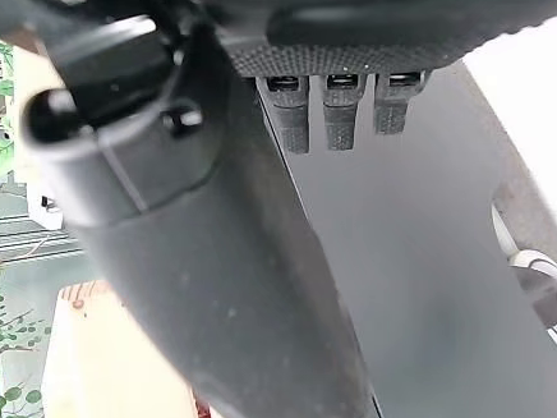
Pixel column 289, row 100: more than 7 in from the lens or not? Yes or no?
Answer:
No
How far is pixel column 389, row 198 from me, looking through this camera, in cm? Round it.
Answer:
36
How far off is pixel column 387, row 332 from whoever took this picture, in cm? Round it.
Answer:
29
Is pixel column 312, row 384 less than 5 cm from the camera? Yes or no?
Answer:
No
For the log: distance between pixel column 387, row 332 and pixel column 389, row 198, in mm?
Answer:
127
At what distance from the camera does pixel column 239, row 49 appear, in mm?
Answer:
67
